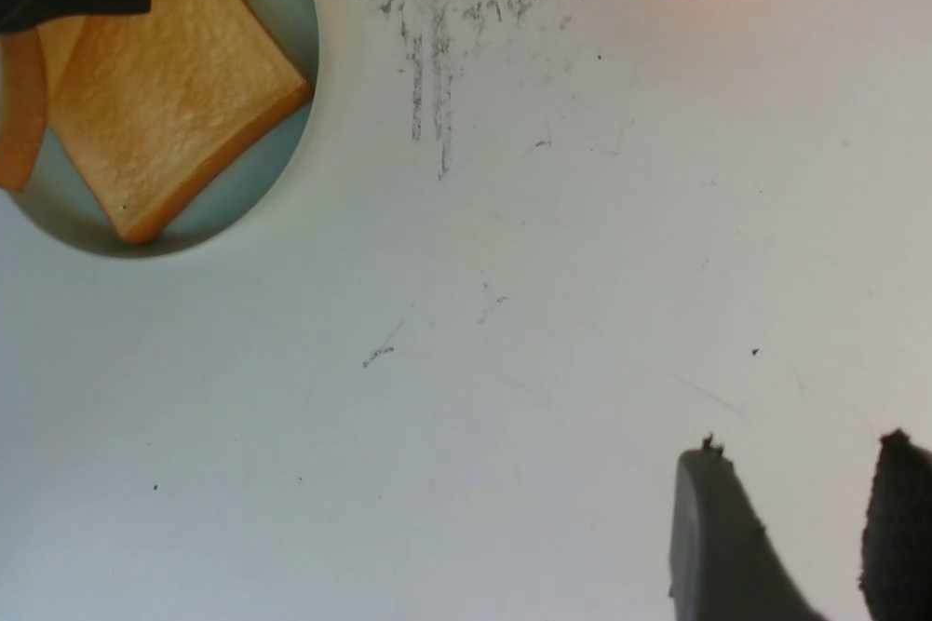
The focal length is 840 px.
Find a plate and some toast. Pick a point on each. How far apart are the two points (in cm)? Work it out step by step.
Plate: pixel (60, 205), depth ≈ 41.7 cm
Toast: pixel (179, 84), depth ≈ 39.0 cm
Offset across the image ≈ 8.6 cm
Depth offset = 41.7 - 39.0 = 2.7 cm
Distance = √(offset across the image² + depth offset²) = √(8.6² + 2.7²) = 9.0 cm
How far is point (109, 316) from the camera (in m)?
0.42
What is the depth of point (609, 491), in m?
0.36
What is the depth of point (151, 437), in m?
0.42
